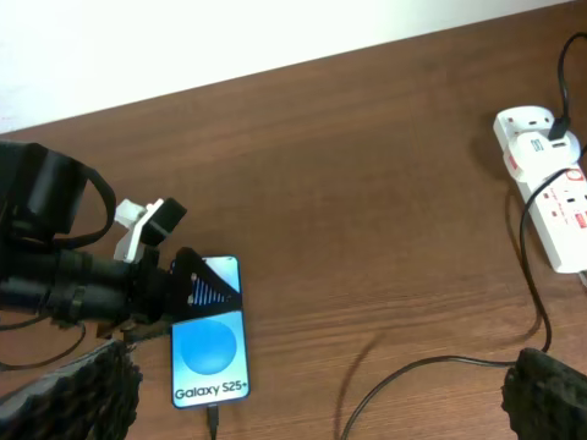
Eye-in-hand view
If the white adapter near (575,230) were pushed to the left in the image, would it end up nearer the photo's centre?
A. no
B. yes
B.
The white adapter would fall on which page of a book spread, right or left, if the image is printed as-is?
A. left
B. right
B.
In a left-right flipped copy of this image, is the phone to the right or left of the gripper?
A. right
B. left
A.
